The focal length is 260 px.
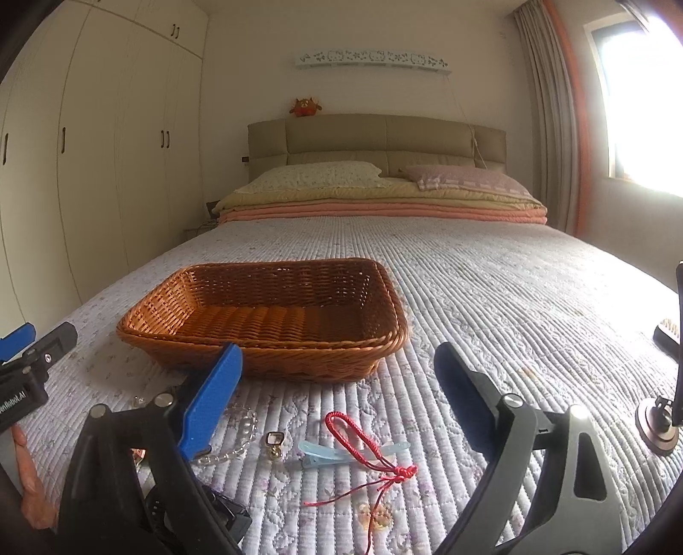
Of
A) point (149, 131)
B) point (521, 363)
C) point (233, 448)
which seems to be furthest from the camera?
point (149, 131)

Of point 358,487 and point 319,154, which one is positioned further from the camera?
point 319,154

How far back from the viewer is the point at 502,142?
1.491 m

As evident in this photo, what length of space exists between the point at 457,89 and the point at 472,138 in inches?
17.26

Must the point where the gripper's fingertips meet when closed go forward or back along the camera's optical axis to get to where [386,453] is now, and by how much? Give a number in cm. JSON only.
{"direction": "forward", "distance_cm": 2.0}

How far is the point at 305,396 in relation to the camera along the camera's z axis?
8.39 inches

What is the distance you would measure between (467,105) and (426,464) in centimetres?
218.2

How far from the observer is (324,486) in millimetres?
130

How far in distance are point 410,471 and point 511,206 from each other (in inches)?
54.43

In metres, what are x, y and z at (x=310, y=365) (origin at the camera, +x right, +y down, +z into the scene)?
(-0.025, 0.071, 0.205)

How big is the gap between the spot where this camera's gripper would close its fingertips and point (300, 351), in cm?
6.1

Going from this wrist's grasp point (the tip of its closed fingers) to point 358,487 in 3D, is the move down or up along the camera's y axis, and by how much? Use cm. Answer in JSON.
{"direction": "down", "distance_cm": 9.0}

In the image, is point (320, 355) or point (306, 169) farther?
point (306, 169)

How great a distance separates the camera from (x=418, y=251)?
61.7 cm

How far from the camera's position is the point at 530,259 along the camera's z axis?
1.810 feet

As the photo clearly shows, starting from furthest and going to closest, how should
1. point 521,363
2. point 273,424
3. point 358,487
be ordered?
point 521,363, point 273,424, point 358,487

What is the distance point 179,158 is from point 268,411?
1981 mm

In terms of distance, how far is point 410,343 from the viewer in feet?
0.912

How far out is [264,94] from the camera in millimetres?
1572

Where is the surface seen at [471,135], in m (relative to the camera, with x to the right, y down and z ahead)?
(0.930, -1.007, 1.500)

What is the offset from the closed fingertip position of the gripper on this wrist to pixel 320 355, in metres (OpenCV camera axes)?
(-0.015, 0.018, 0.049)

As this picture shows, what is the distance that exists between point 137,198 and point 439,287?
161.2 cm

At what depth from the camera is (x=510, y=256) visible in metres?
0.579

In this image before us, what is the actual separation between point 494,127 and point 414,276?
6.328 ft

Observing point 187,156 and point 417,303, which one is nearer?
point 417,303

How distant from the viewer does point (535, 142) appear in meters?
1.517

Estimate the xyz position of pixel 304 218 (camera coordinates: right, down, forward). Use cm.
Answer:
(-15.3, -25.1, 109.8)
